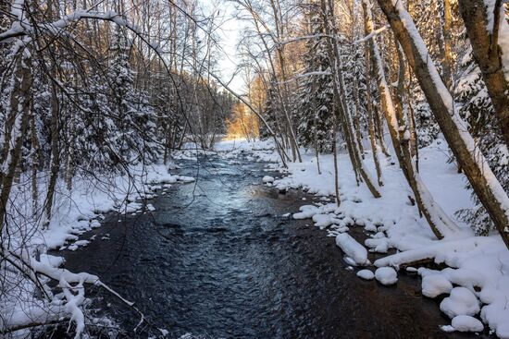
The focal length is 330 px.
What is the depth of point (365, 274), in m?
6.04
